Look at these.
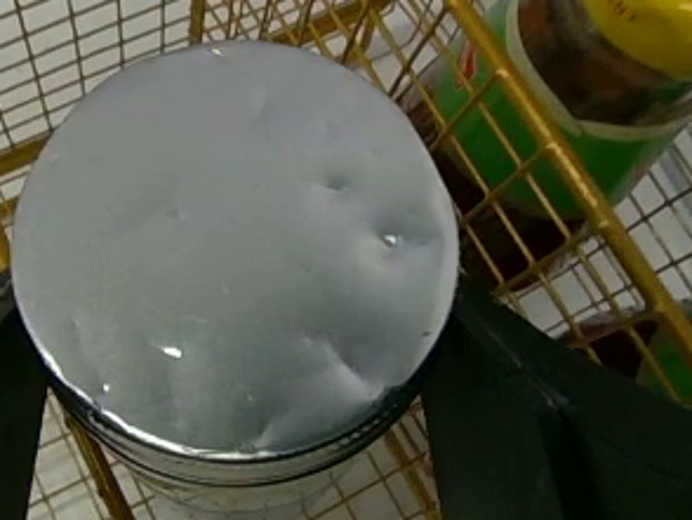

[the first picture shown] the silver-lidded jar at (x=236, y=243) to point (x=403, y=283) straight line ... 2 centimeters.
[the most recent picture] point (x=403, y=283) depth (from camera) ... 11 centimeters.
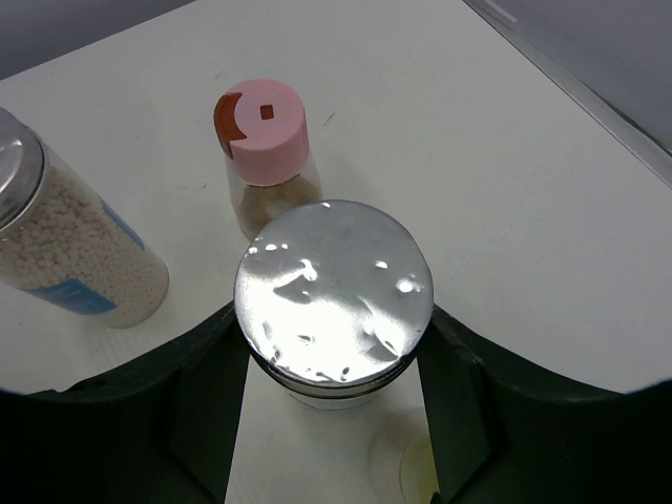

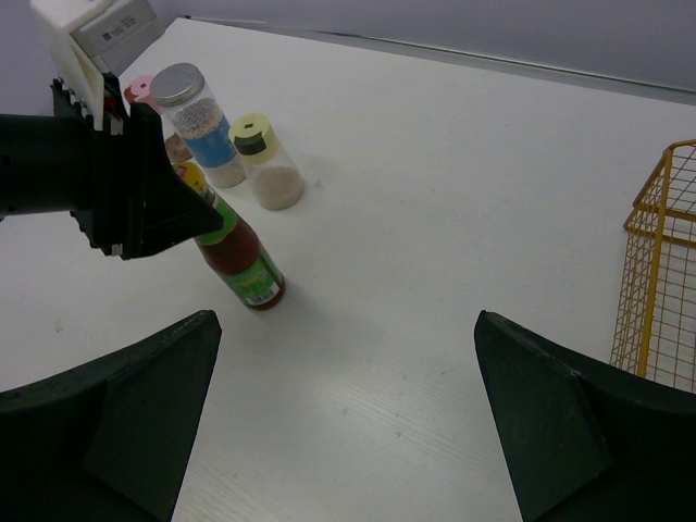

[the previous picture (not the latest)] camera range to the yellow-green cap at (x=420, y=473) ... 15 centimeters.
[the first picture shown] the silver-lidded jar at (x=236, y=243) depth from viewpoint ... 11 centimeters.
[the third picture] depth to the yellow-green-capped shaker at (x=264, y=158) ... 46 centimeters.
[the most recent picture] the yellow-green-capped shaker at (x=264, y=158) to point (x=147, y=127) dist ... 22 centimeters.
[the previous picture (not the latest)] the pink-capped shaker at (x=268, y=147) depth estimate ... 20 centimeters.
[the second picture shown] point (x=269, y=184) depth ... 23 centimeters.
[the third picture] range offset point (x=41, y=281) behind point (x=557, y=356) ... 45 centimeters.
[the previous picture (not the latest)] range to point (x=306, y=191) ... 26 centimeters.
